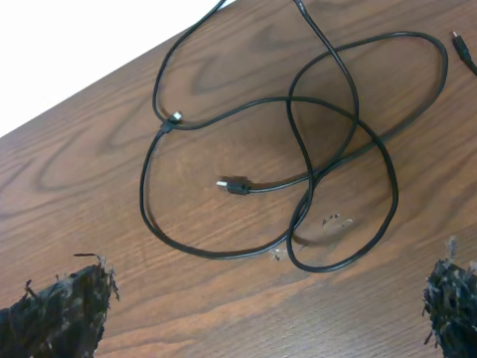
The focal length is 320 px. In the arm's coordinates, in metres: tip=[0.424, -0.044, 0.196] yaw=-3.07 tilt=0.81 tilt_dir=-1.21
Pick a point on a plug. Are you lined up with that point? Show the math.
Plug: at (462, 42)
Where the gripper would land if lowered straight down: (328, 294)
Gap right in the image ≈ 0.141 m
Gap up in the image ≈ 0.224 m
Image right, in the arm's axes = (cos(yaw), sin(yaw)) = (cos(-3.07), sin(-3.07)) = (-0.997, -0.072)
Image up, in the arm's axes = (-sin(yaw), cos(yaw)) = (0.072, -0.997)
Move = gap right × image right + gap up × image up = 0.141 × (-0.997, -0.072) + 0.224 × (0.072, -0.997) = (-0.124, -0.233) m
Goal = tip + move = (0.424, -0.044) + (-0.124, -0.233) = (0.300, -0.277) m
Distance to move = √((-0.124)² + (-0.233)²) = 0.264 m
Lined up (within 0.02 m)? 0.264 ≥ 0.02, so no
